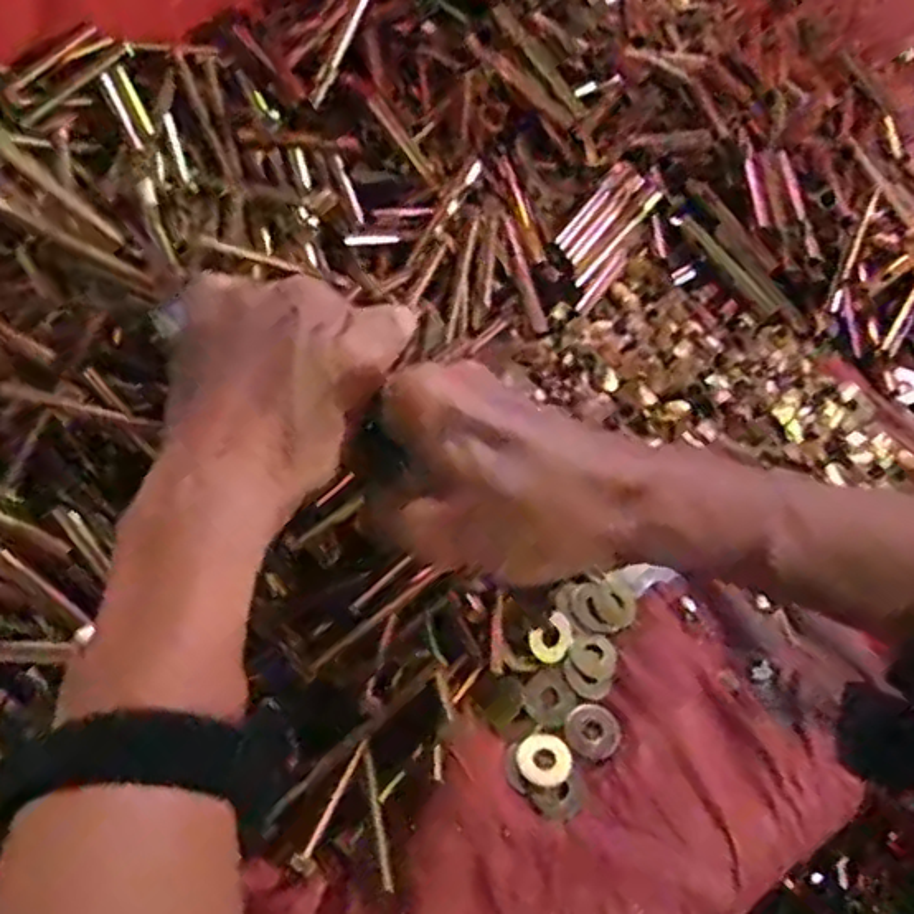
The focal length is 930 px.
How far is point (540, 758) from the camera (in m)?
0.422
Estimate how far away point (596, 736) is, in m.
0.430
